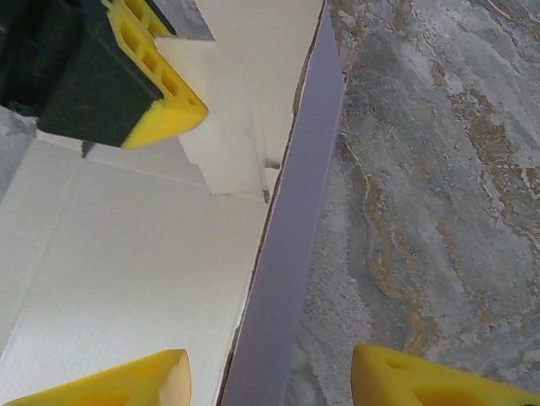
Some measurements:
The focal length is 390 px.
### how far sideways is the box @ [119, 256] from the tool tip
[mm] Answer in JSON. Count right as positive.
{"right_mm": -106}

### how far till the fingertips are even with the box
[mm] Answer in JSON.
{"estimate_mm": 172}

